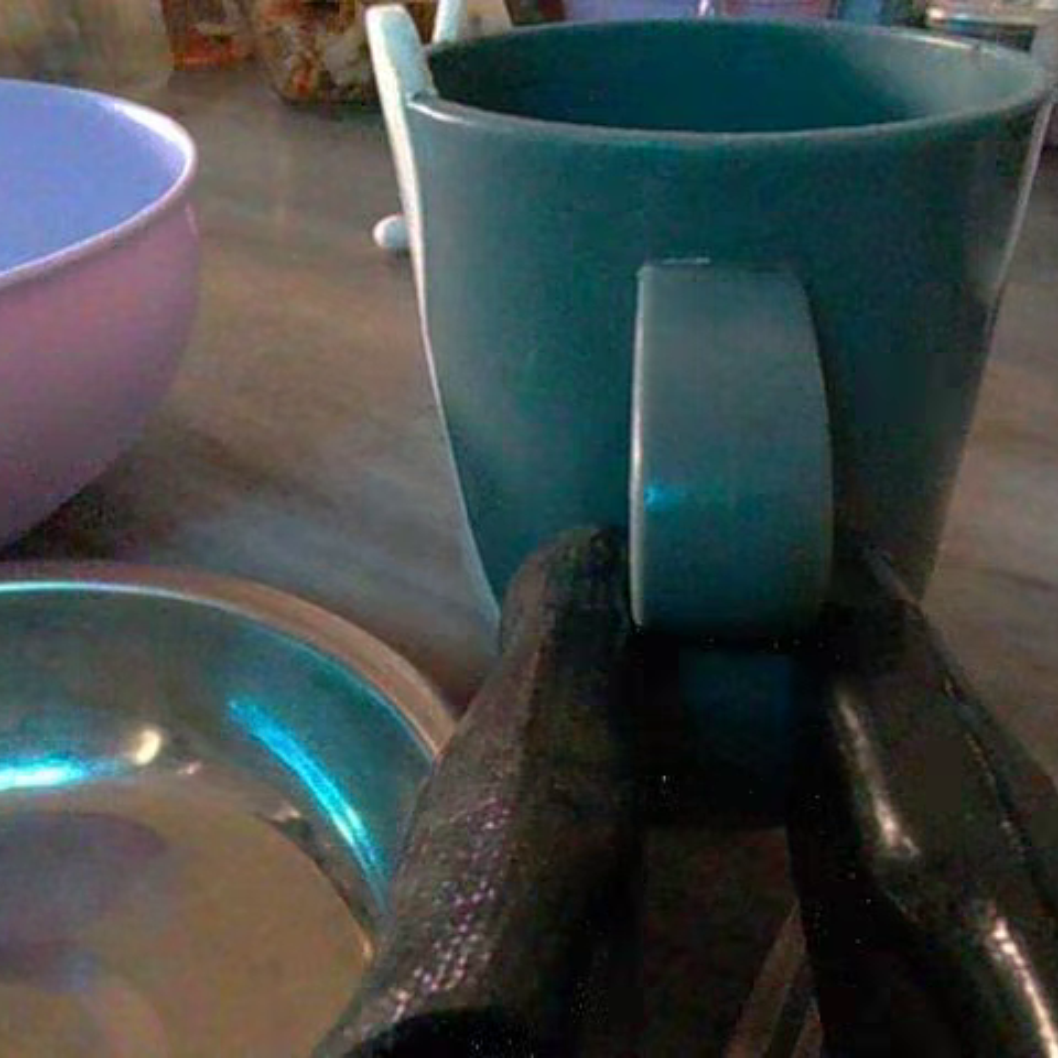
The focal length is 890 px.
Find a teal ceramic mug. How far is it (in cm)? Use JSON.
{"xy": [715, 243], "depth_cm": 8.6}
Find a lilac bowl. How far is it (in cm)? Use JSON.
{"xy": [58, 347], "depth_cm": 14.2}
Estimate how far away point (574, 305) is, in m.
0.092
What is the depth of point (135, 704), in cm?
13.7
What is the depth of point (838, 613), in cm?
7.3
